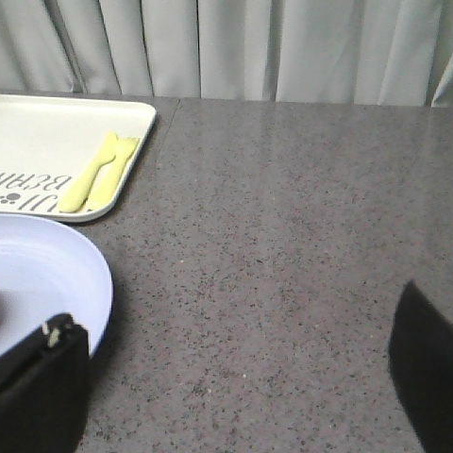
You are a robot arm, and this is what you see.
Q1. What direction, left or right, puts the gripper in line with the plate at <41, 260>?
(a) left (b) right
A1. a

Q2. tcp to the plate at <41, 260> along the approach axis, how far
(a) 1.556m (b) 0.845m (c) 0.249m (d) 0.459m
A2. c

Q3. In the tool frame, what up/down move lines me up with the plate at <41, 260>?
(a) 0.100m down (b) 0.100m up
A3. a

